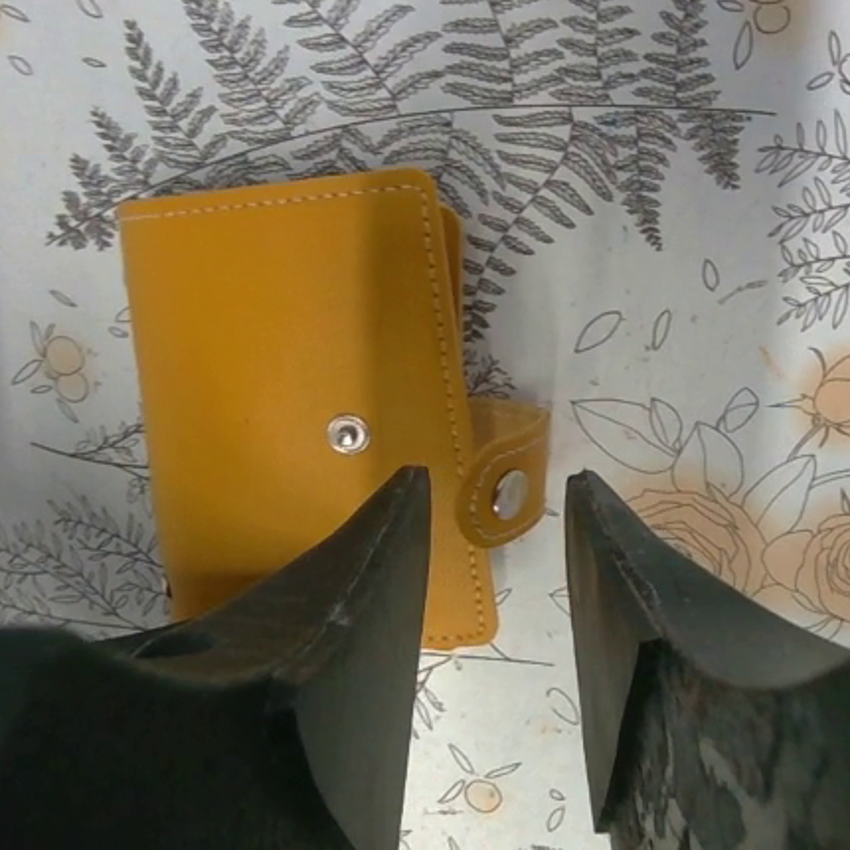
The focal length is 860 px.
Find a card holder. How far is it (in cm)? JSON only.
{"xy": [291, 277], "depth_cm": 17.0}
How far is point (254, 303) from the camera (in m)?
0.172
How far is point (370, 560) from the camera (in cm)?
9.9
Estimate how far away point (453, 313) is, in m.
0.171
